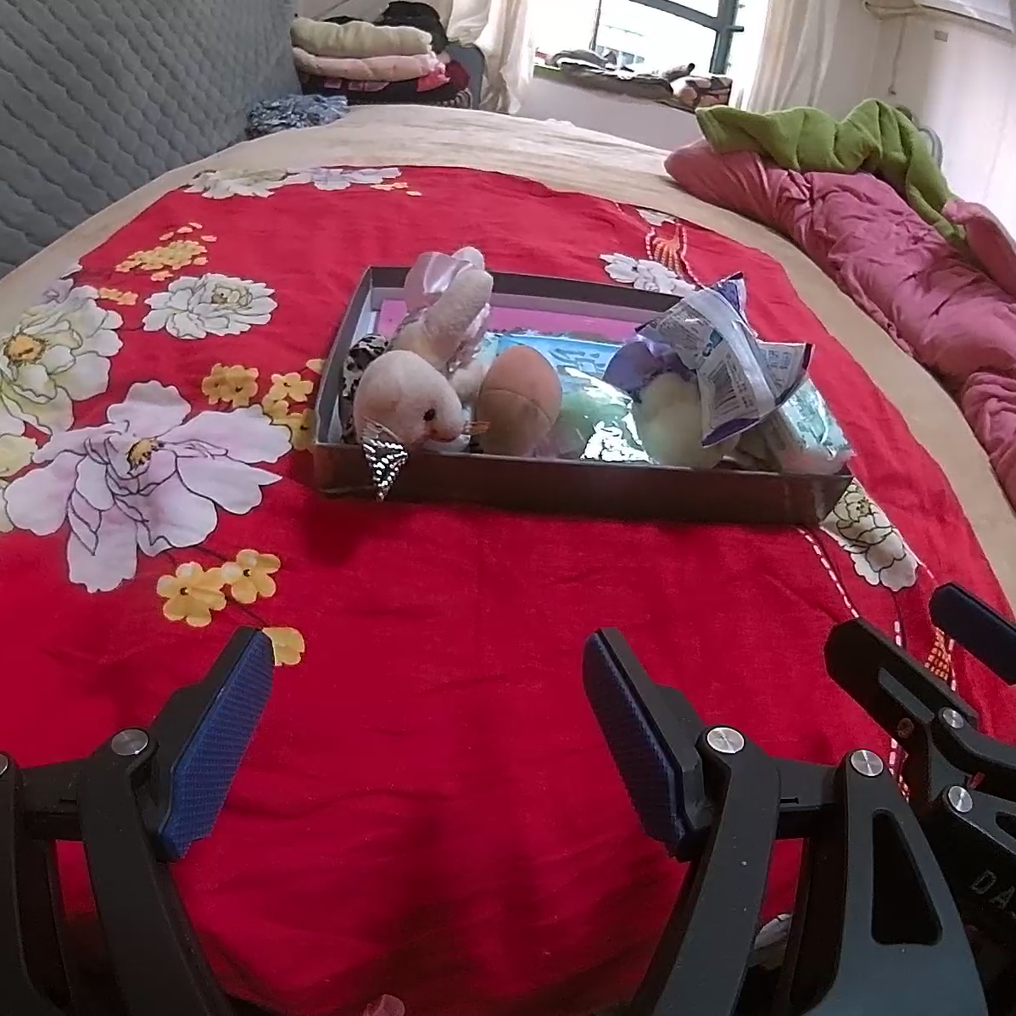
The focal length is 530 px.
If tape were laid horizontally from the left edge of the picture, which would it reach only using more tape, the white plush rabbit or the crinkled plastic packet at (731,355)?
The crinkled plastic packet.
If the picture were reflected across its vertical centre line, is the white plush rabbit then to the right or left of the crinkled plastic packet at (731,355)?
Right.
